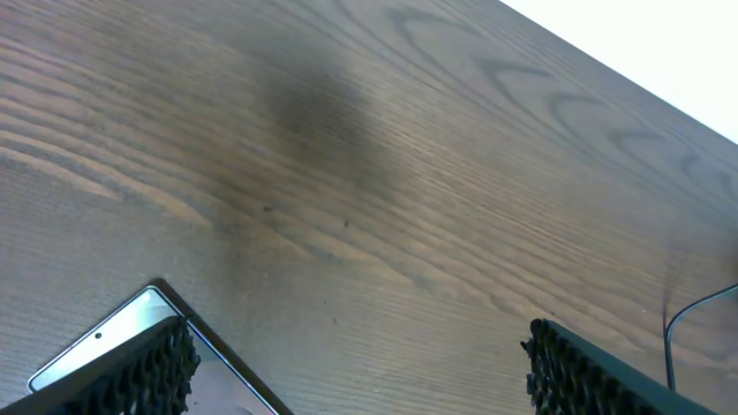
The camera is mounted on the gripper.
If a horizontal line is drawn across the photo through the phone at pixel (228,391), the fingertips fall above it.
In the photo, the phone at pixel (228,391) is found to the left of the gripper.
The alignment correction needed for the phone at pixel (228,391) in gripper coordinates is 9 cm to the left and 14 cm down.
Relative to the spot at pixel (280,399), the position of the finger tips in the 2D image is higher.
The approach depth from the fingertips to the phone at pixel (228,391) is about 9 cm.
